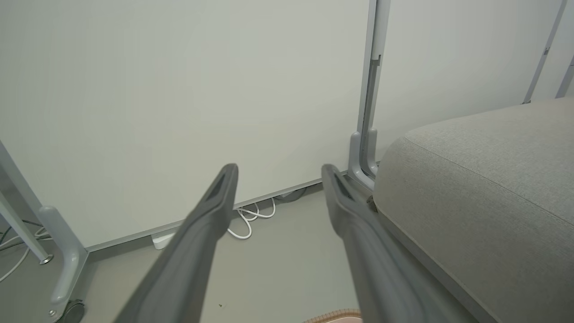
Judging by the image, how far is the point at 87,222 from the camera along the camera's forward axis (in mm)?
597

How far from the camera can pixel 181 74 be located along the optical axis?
0.535 meters

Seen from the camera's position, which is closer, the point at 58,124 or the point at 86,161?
the point at 58,124

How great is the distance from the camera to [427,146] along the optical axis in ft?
1.646

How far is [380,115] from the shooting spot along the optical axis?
0.842 metres

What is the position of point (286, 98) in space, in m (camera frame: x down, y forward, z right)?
(-0.170, 0.666, 0.001)

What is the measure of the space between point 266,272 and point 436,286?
44.7cm

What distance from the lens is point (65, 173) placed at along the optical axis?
52.6cm

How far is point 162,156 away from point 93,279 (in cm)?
43.1

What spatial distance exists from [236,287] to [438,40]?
1.062 metres

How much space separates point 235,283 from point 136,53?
62.4 centimetres

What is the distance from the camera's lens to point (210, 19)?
510 millimetres

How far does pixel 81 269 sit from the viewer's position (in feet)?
1.919

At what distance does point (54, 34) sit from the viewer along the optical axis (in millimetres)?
415

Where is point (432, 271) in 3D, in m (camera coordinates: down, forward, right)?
(0.276, 0.504, 0.346)

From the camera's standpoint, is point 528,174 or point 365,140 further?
point 365,140

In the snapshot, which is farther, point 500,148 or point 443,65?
point 443,65

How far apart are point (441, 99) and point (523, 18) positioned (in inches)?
21.48

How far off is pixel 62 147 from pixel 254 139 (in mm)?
474

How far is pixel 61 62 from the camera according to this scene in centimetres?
43.8

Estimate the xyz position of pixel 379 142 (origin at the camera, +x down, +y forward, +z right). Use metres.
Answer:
(-0.050, 0.908, 0.387)

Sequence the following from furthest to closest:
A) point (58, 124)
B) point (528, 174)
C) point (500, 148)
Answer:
point (58, 124) → point (500, 148) → point (528, 174)

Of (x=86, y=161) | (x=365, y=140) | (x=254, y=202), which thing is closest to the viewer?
(x=86, y=161)
